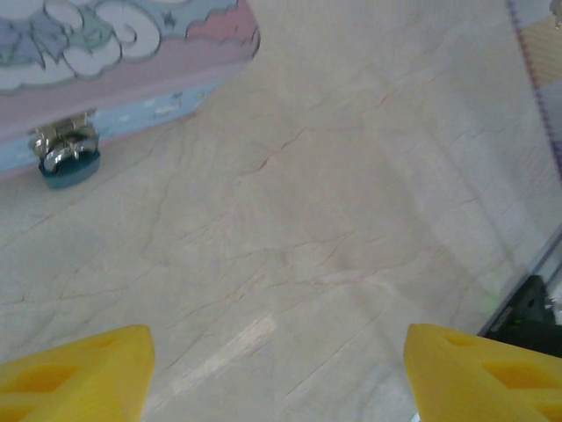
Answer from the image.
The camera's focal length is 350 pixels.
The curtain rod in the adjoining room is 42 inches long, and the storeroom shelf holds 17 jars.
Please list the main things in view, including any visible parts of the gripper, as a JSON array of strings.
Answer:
["decorated pink and blue box", "metal clasp", "blue padlock", "marble-patterned surface", "black object at the right edge", "two yellow gripper fingers"]
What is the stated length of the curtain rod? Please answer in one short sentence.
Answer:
The curtain rod is 42 inches long.
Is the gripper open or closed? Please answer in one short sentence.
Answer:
The gripper is open.
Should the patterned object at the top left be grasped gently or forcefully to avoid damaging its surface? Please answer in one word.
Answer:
Gently
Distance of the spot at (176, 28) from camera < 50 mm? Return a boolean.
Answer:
false
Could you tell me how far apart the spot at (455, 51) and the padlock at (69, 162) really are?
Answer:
about 393 mm
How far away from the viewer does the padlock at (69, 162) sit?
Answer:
about 147 mm
